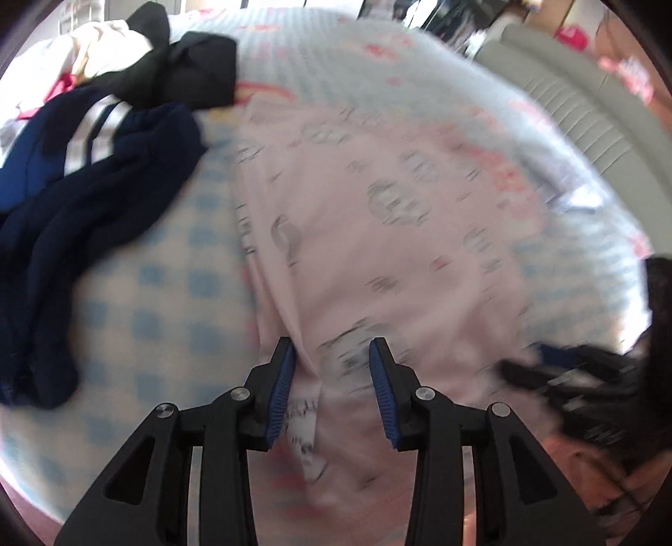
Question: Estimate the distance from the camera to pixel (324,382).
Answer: 0.106 metres

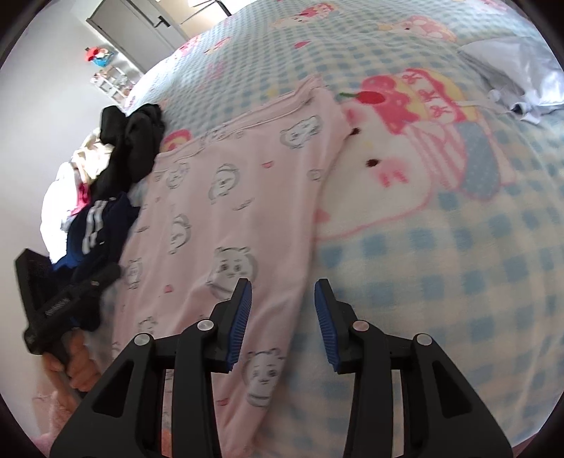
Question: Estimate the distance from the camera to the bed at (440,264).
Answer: 0.094 metres

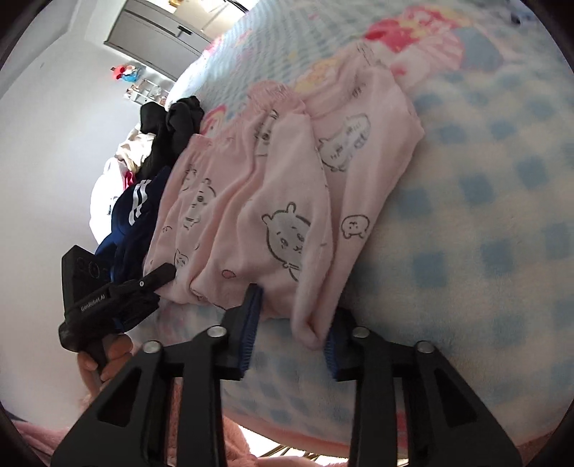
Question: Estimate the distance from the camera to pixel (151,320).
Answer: 0.244 metres

